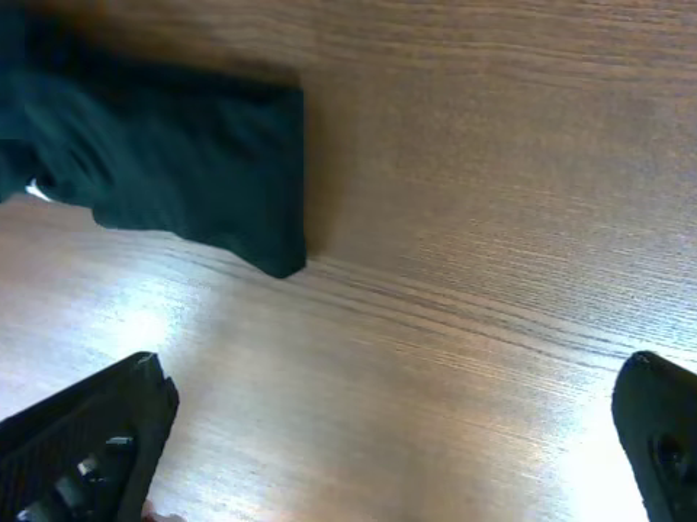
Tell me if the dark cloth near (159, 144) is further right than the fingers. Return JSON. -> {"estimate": false}
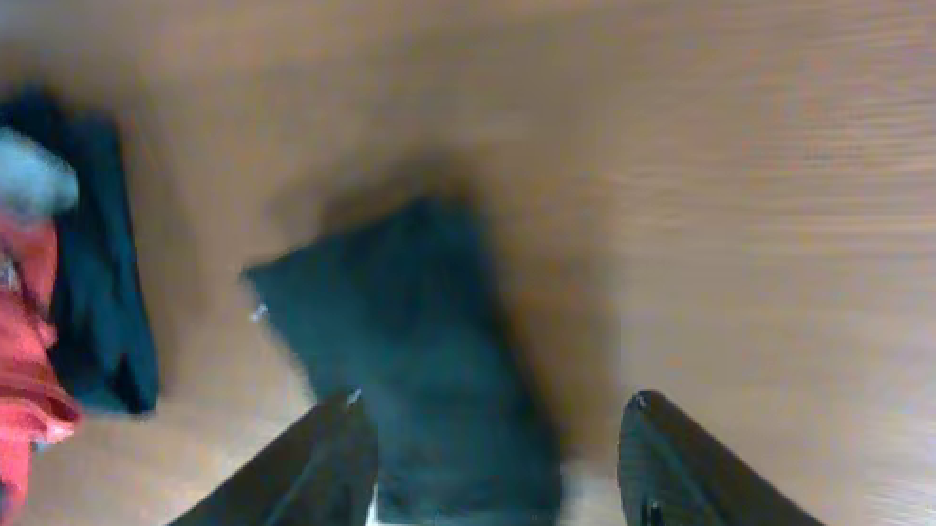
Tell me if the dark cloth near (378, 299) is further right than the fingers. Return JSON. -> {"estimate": false}
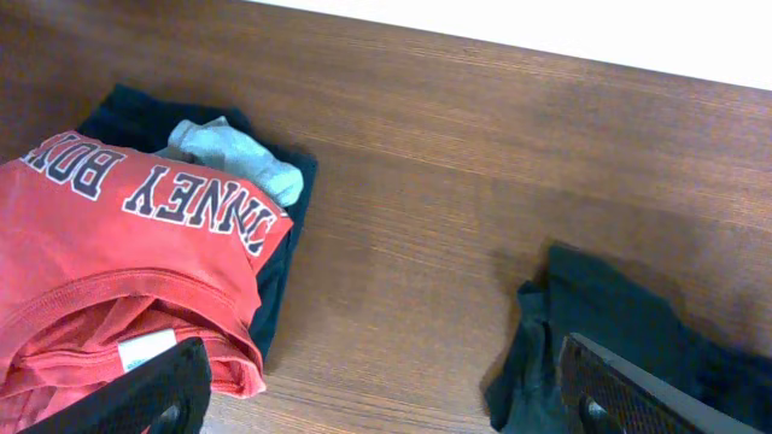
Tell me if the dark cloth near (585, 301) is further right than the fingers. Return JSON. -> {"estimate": true}
